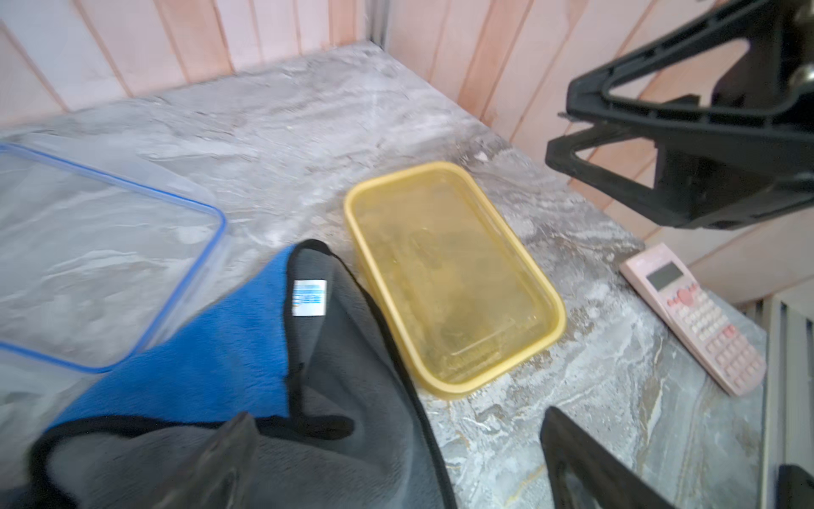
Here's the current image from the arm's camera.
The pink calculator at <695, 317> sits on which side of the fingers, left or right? right
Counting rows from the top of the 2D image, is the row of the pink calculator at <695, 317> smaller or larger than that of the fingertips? smaller
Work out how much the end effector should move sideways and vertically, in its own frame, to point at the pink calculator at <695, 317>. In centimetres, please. 31.9 cm right; 10.2 cm down
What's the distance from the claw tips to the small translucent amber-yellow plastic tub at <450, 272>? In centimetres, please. 20.7 cm
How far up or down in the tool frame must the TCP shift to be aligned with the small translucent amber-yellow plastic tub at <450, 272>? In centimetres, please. 5.5 cm down
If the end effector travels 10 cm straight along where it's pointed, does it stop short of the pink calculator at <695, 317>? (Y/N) Y
